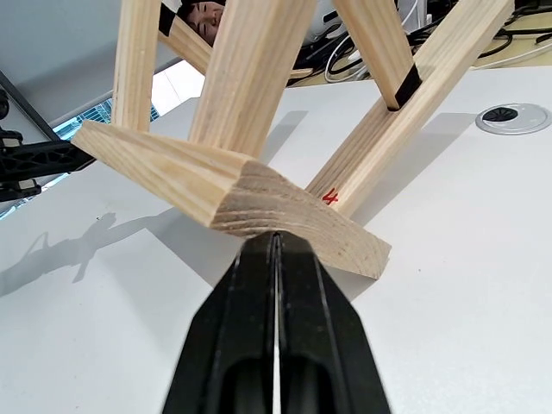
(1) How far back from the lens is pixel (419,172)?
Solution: approximately 233 mm
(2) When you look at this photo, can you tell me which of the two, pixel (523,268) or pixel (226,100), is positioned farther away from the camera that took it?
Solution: pixel (523,268)
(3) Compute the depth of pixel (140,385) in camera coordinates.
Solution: approximately 177 mm
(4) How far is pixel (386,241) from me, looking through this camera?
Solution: approximately 193 mm
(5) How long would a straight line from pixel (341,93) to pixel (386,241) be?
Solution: approximately 316 mm
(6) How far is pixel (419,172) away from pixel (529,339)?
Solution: approximately 147 mm
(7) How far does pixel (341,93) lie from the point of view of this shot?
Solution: approximately 418 mm
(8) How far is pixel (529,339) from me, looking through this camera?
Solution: approximately 125 mm
